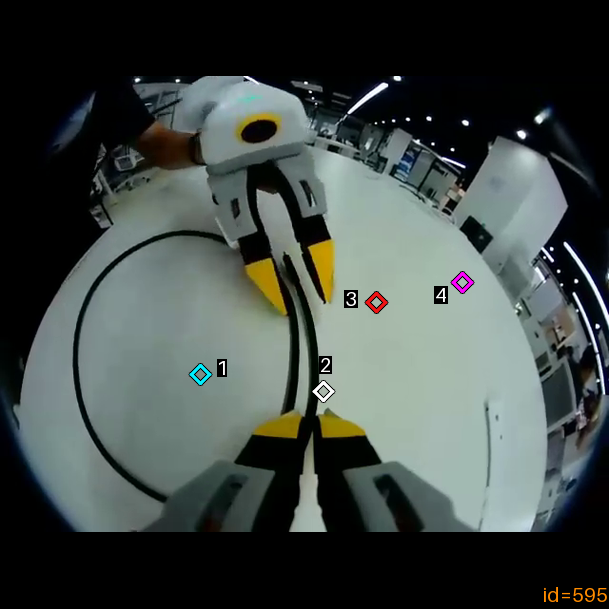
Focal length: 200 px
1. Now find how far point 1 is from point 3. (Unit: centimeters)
Roughly 17.5 cm.
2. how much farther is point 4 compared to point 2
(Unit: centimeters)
Roughly 19.9 cm.
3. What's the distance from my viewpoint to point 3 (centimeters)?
Roughly 20.1 cm.
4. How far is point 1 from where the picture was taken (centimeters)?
Roughly 11.6 cm.
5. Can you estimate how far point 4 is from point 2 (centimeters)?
Roughly 40.2 cm.
